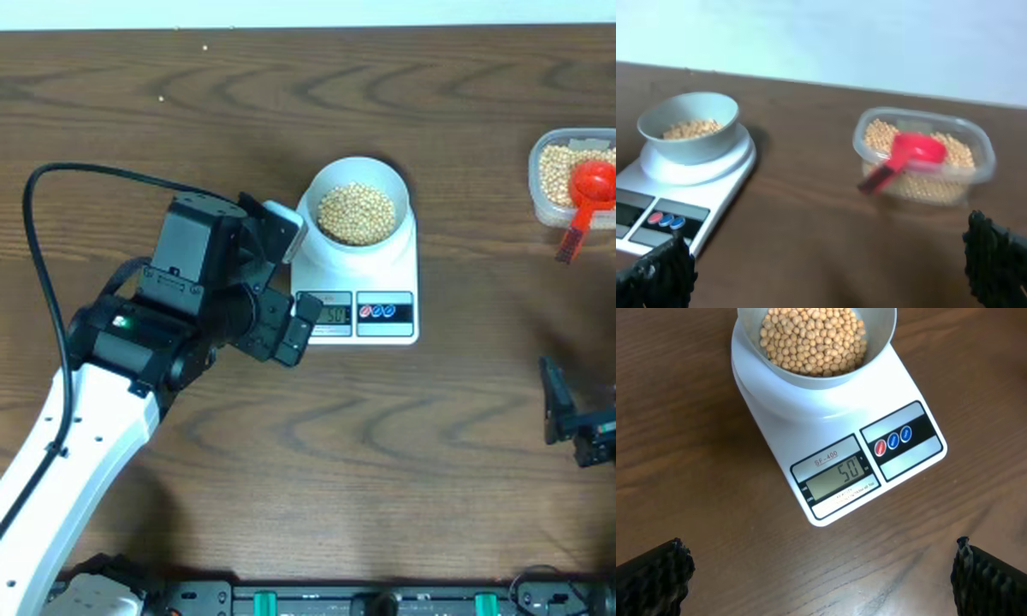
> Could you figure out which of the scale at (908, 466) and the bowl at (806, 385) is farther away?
The scale
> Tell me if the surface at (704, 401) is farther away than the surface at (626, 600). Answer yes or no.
Yes
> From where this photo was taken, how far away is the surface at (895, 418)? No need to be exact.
26 centimetres
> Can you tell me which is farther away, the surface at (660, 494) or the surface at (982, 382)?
The surface at (982, 382)
